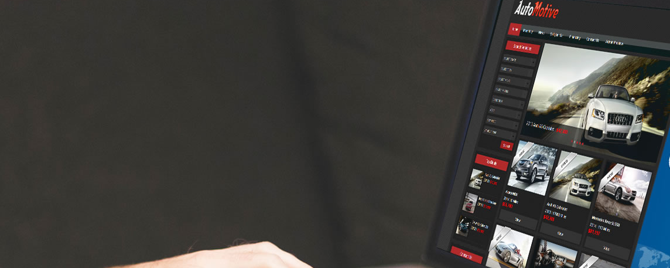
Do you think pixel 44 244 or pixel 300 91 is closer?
pixel 44 244

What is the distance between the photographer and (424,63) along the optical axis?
133cm

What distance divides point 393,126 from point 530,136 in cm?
65

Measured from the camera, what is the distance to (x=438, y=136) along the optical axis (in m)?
1.33

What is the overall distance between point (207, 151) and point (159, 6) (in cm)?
28

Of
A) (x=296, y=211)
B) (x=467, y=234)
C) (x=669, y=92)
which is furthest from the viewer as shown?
(x=296, y=211)

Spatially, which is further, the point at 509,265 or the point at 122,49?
the point at 122,49

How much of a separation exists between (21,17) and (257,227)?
1.83 feet

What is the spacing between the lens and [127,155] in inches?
53.4

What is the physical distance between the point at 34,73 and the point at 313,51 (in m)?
0.51

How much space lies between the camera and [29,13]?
129 centimetres

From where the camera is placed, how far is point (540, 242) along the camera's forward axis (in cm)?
70

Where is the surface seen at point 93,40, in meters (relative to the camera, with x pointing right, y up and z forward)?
(-0.42, 0.16, 1.34)

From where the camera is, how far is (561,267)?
687 millimetres

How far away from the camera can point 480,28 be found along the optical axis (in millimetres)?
815

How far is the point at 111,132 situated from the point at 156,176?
11 cm

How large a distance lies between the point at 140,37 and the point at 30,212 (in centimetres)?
36

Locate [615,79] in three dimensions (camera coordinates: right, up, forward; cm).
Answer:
(23, 4, 68)

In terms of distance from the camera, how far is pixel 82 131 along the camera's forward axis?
1.32m

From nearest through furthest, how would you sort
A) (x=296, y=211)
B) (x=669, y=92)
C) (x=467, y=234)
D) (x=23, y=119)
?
(x=669, y=92) → (x=467, y=234) → (x=23, y=119) → (x=296, y=211)

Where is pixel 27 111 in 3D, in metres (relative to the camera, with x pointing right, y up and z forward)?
(-0.51, 0.04, 1.27)

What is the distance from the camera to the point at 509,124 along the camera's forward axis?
2.48ft

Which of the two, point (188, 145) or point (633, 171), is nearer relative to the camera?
point (633, 171)
